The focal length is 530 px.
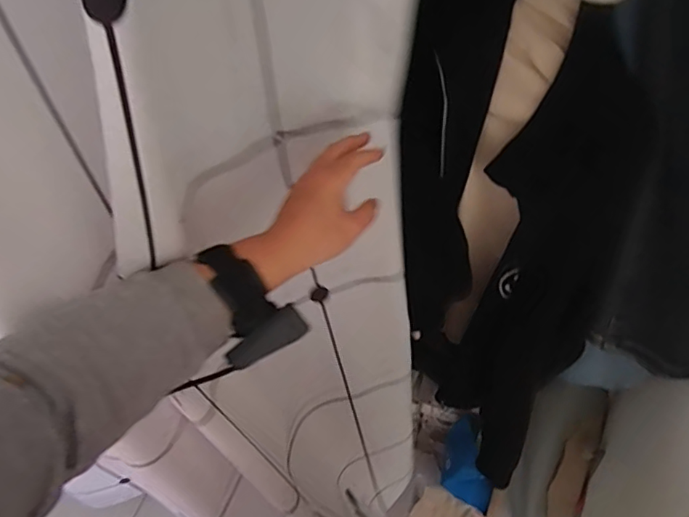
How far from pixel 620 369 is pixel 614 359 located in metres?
0.020

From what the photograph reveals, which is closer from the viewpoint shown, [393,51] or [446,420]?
[393,51]

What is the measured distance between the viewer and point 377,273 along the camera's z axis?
680mm

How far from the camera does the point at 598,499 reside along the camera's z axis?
0.951 metres

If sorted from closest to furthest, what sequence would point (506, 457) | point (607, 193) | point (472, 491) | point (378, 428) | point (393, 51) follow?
point (393, 51) → point (607, 193) → point (506, 457) → point (378, 428) → point (472, 491)

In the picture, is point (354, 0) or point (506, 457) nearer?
point (354, 0)

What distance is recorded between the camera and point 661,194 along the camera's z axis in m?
0.539

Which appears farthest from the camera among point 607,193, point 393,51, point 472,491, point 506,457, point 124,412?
point 472,491

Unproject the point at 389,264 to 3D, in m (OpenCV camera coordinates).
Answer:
(0.059, 0.008, 0.675)

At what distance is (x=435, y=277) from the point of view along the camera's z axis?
0.881 m

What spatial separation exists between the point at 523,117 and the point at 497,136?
0.044m

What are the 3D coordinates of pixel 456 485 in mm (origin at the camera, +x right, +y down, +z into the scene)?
(263, 532, 1205)

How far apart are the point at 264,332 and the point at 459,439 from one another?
0.923m

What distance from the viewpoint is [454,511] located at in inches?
20.05

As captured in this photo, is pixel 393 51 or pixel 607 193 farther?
pixel 607 193

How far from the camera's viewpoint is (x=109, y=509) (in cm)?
133.4

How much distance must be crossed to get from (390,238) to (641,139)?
29.6 cm

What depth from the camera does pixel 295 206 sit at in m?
0.464

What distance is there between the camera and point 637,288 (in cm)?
58.6

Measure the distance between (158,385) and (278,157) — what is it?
0.805 feet

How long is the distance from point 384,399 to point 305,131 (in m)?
0.495

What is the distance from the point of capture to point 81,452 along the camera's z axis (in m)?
0.358

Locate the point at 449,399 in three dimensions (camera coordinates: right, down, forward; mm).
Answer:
(193, 258, 946)
